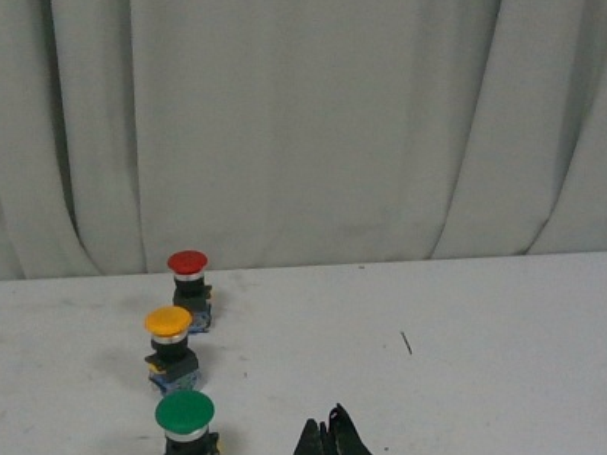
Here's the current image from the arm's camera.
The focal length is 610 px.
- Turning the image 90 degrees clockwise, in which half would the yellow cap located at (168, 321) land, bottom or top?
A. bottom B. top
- B.
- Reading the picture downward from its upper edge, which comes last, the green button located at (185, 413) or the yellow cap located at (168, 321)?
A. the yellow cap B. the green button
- B.
